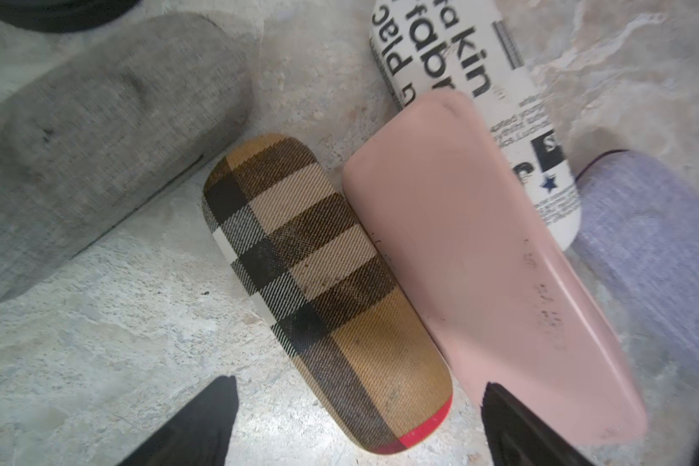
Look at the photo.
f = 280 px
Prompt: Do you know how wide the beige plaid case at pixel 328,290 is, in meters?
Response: Around 0.059 meters across.

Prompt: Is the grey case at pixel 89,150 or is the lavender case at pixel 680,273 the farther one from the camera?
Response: The lavender case.

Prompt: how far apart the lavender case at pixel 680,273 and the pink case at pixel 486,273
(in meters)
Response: Best guess: 0.130 meters.

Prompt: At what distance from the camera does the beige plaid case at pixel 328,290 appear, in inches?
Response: Estimated at 5.0 inches.

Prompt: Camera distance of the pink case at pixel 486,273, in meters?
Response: It's about 0.124 meters away.

